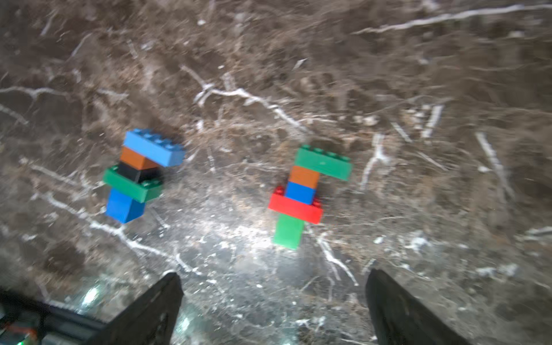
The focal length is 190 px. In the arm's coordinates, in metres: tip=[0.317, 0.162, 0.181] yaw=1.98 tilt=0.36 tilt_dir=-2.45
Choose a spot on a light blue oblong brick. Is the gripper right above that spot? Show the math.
Light blue oblong brick: at (146, 143)
Going straight down, the gripper lands at: (289, 202)
Error right in the picture ≈ -0.183 m
Error up in the picture ≈ 0.065 m
Picture right, in the arm's axes = (cos(yaw), sin(yaw)) = (cos(1.98), sin(1.98)) = (-0.398, 0.917)
Picture up, in the arm's axes = (-sin(yaw), cos(yaw)) = (-0.917, -0.398)
Move = error right * picture right + error up * picture up = -0.183 * (-0.398, 0.917) + 0.065 * (-0.917, -0.398) = (0.013, -0.194) m
New position = tip + move = (0.317, 0.162) + (0.013, -0.194) = (0.330, -0.032) m
Length of the move = sqrt(0.013^2 + (-0.194)^2) = 0.194 m
Lined up (within 0.02 m)? 0.194 >= 0.02, so no
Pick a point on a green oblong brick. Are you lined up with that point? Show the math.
Green oblong brick: at (146, 191)
Going straight down, the gripper lands at: (289, 202)
Error right in the picture ≈ -0.190 m
Error up in the picture ≈ 0.006 m
Picture right, in the arm's axes = (cos(yaw), sin(yaw)) = (cos(1.98), sin(1.98)) = (-0.398, 0.917)
Picture up, in the arm's axes = (-sin(yaw), cos(yaw)) = (-0.917, -0.398)
Move = error right * picture right + error up * picture up = -0.190 * (-0.398, 0.917) + 0.006 * (-0.917, -0.398) = (0.070, -0.177) m
New position = tip + move = (0.317, 0.162) + (0.070, -0.177) = (0.387, -0.015) m
Length of the move = sqrt(0.070^2 + (-0.177)^2) = 0.190 m
Lined up (within 0.02 m)? 0.190 >= 0.02, so no
